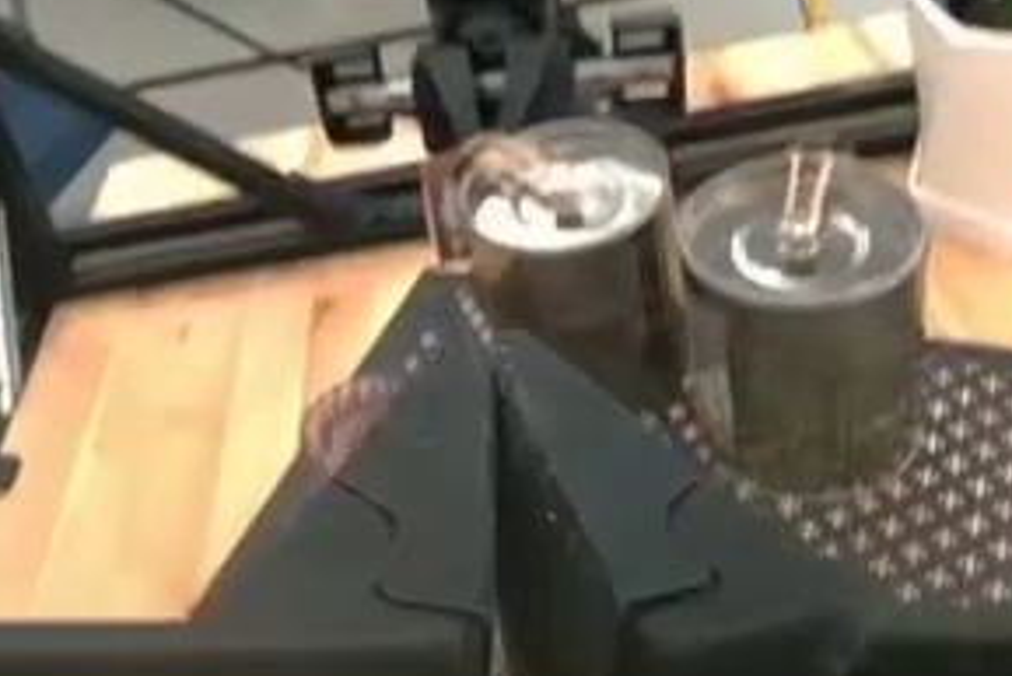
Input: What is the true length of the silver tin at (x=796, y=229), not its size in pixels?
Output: About 11.3 centimetres.
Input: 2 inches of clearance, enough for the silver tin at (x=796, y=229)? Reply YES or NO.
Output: NO.
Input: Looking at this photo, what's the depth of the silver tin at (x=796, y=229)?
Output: About 36.3 centimetres.
